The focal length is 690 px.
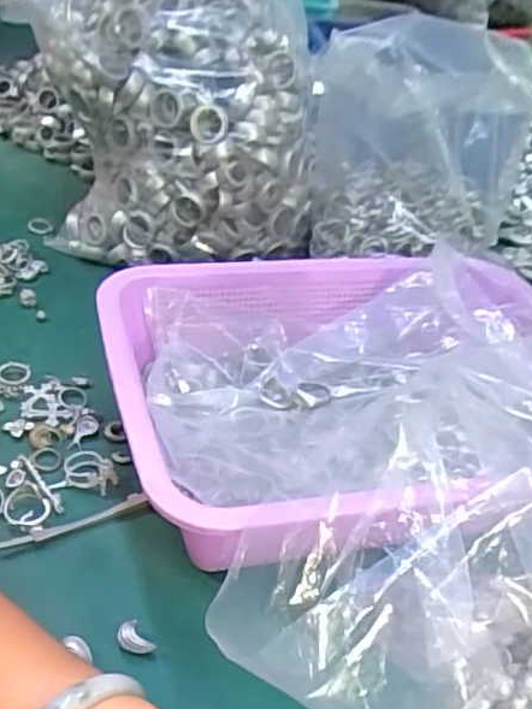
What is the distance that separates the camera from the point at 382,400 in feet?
1.418

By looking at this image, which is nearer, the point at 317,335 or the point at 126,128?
the point at 317,335

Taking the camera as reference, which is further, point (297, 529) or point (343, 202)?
point (343, 202)

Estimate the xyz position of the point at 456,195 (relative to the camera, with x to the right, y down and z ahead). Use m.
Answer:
(0.147, -0.117, 0.592)

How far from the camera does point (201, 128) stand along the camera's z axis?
1.741ft

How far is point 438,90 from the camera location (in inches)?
22.93

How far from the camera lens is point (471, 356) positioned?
1.425ft

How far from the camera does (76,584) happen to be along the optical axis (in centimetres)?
34.6

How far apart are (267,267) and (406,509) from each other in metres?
0.220

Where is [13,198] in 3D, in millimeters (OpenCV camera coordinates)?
(-239, -141, 672)

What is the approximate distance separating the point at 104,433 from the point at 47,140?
1.389 ft

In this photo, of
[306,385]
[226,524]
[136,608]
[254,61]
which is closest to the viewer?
[226,524]

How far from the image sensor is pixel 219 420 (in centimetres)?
40.4

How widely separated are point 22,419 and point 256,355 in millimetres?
160

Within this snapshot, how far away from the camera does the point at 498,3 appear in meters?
1.377

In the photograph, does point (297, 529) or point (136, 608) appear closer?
point (297, 529)

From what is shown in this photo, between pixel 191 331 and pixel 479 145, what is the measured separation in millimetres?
282

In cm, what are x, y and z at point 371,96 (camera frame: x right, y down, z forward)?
(7.4, -18.1, 56.3)

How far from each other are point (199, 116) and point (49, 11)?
0.121 meters

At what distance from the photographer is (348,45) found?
0.502 m

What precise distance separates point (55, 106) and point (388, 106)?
0.370m

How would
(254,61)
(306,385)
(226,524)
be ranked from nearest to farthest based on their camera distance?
(226,524), (306,385), (254,61)

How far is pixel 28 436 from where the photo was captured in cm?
42.2
